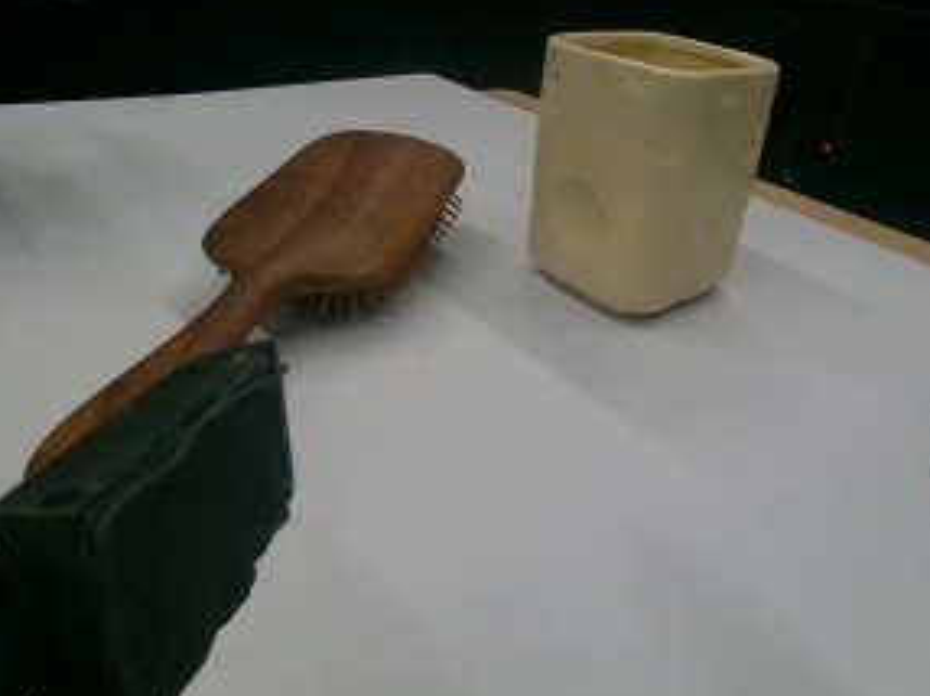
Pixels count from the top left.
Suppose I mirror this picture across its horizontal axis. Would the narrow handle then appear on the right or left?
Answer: left
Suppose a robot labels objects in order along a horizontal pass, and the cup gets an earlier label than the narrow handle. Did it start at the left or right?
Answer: right
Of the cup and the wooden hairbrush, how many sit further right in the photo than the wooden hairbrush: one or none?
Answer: one
